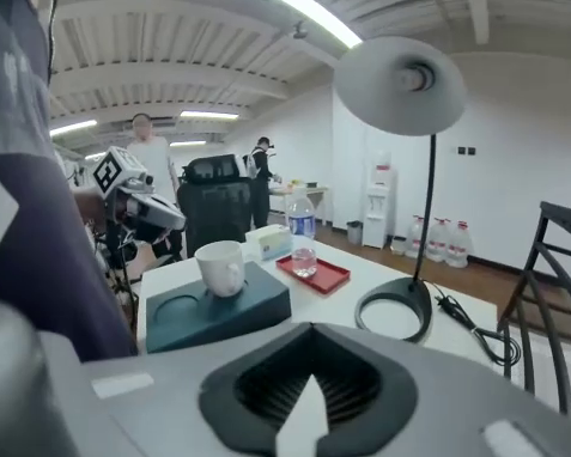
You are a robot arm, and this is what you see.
which of the spot at pixel (438, 261) and the spot at pixel (192, 340) does the camera see from farther away The spot at pixel (438, 261)
Estimate the distance that separates the spot at pixel (418, 212) and the spot at pixel (357, 125). No need to be exact. Say it as you would aloud. One hundred fifty-four centimetres
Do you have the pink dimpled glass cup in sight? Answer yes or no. No
Point to the white cup. (219, 268)
